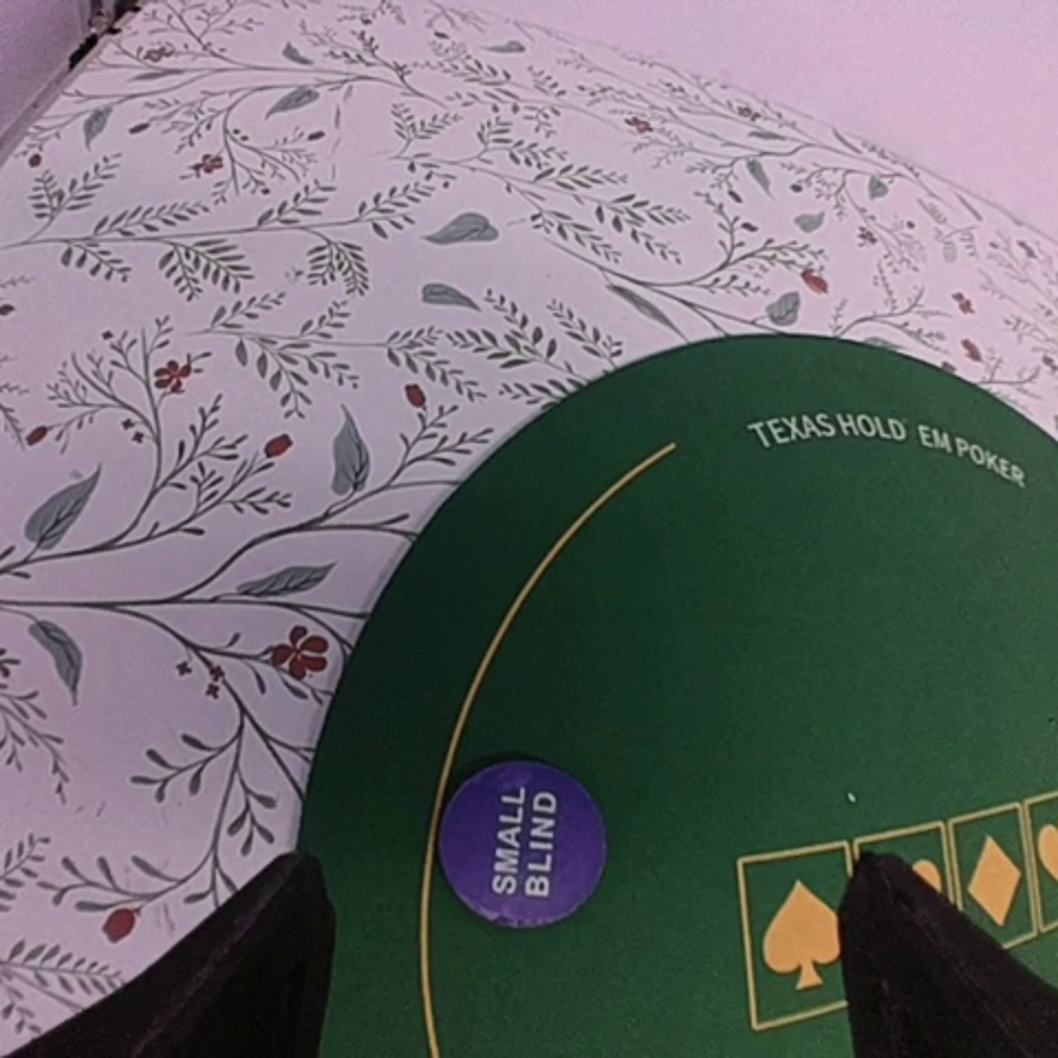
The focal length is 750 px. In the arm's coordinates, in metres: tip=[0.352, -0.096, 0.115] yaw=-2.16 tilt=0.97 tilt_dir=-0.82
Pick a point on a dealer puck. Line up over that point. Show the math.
Dealer puck: pixel (525, 827)
Where the gripper would land: (465, 889)
Error right in the picture ≈ 0.017 m
Error up in the picture ≈ 0.018 m
Picture right, in the arm's axes = (cos(yaw), sin(yaw)) = (cos(-2.16), sin(-2.16)) = (-0.556, -0.831)
Picture up, in the arm's axes = (-sin(yaw), cos(yaw)) = (0.831, -0.556)
Move = error right × picture right + error up × picture up = 0.017 × (-0.556, -0.831) + 0.018 × (0.831, -0.556) = (0.006, -0.024) m
Goal = tip + move = (0.352, -0.096) + (0.006, -0.024) = (0.358, -0.120) m
Distance to move = √(0.006² + (-0.024)²) = 0.025 m
Lined up before moving (within 0.02 m)? 0.025 ≥ 0.02, so no
